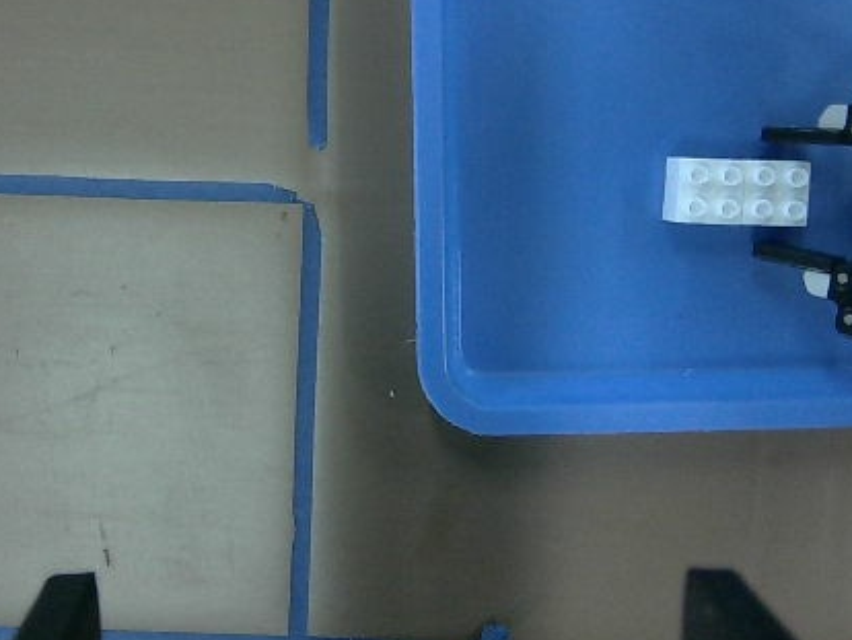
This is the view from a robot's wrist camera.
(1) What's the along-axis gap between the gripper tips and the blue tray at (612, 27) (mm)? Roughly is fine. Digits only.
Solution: 340
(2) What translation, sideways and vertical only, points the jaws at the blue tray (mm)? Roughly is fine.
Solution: right: 131 and up: 127
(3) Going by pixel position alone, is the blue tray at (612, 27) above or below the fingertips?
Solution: above
